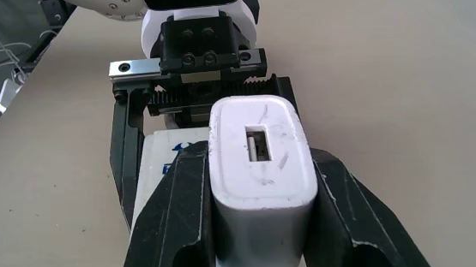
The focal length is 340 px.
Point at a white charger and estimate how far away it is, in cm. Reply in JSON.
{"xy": [262, 170], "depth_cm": 7.3}
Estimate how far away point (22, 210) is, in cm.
16.9
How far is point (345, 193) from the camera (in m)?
0.07
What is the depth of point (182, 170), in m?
0.07
